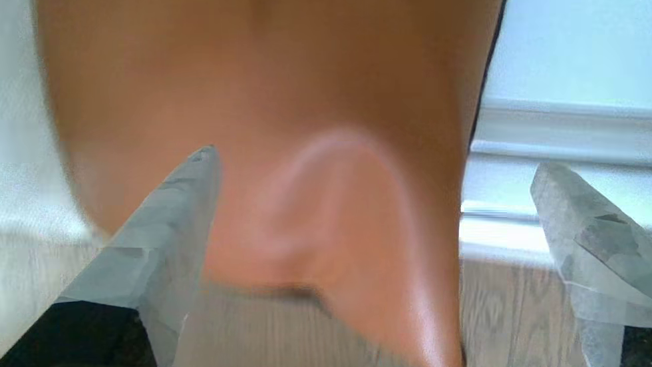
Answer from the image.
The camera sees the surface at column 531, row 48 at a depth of 24.4cm.
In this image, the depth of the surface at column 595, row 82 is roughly 24.0cm.
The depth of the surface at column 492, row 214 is 27.4cm.
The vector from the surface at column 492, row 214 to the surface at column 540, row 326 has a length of 13.4cm.
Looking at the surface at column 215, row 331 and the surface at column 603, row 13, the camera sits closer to the surface at column 603, row 13.
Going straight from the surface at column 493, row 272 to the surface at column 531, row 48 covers 17.9cm.
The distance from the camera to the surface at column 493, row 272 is 34.2cm.
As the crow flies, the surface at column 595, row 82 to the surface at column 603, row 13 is 3.7cm.
